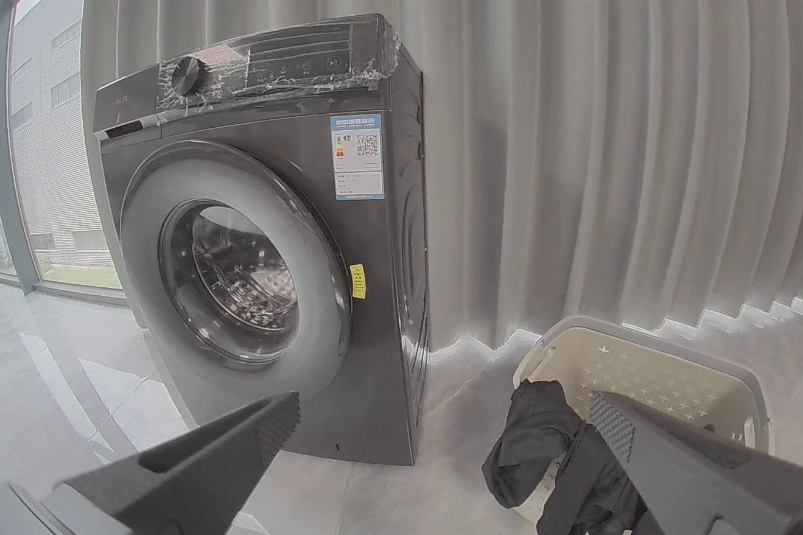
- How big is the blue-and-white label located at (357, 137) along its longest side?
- Around 4 inches
